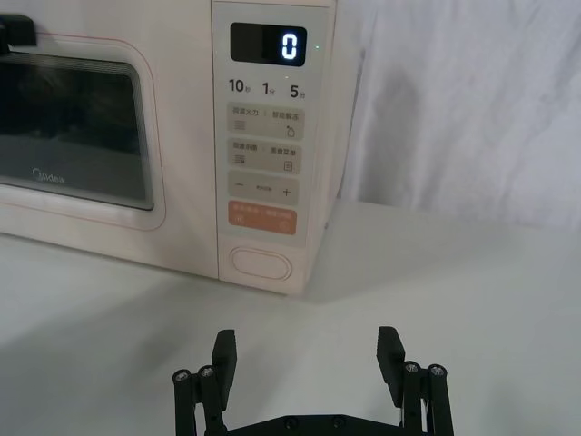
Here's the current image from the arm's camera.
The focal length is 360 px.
Guess how far the oval button at pixel (x=262, y=264) is from the lens. Give it in centimetres. 32.0
How far is the orange key at pixel (x=262, y=219) from where the picture was taken (centimetres)? 29.8
Checking: how far is the spot at (x=133, y=349) from my camera right now (centimetres)? 27.8
